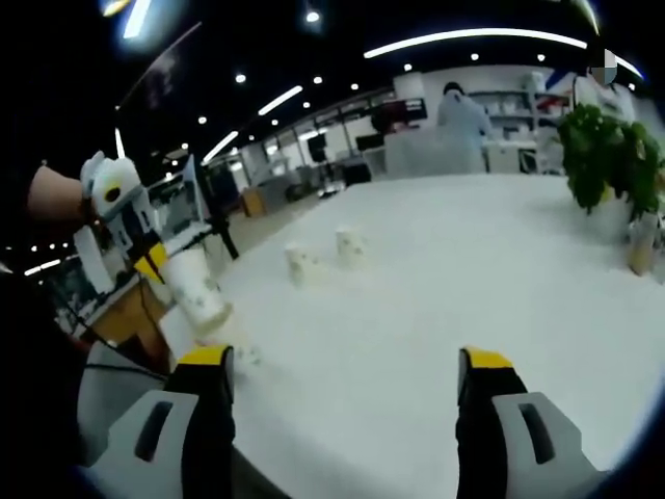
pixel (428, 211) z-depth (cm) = 61
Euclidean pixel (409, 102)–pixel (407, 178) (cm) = 213
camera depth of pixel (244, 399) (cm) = 22
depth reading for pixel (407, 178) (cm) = 111
